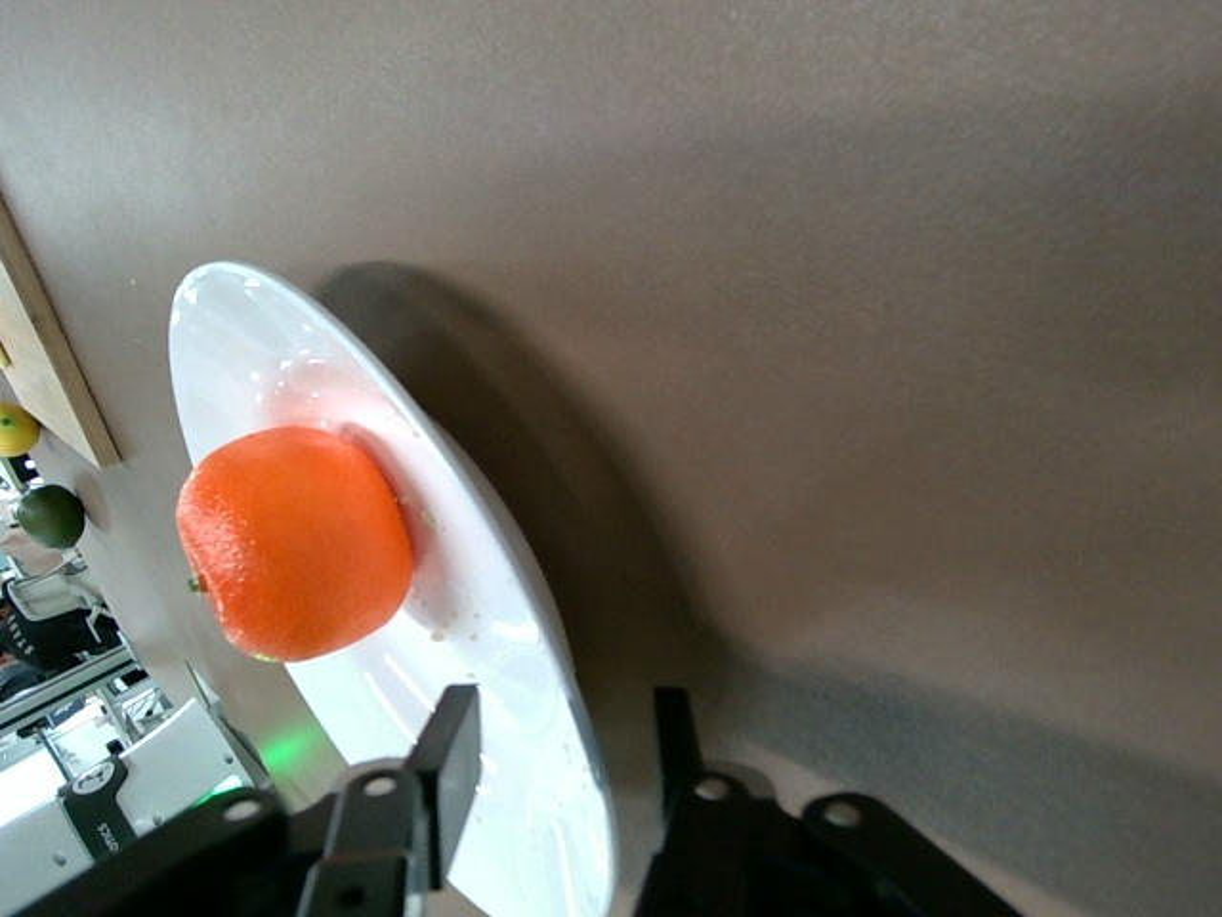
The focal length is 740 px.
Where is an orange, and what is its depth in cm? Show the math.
Location: (291, 520)
Endpoints: (247, 436), (348, 644)
Apparent span = sqrt((348 - 247)^2 + (644 - 436)^2) = 231 px
True span: about 6.6 cm
Distance = focal length * true span / apparent span = 740 * 6.6 / 231 = 21.1 cm
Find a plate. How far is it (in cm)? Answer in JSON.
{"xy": [260, 358], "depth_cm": 22.7}
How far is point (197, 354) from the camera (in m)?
0.241
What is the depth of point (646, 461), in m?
0.154
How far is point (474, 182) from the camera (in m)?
0.157
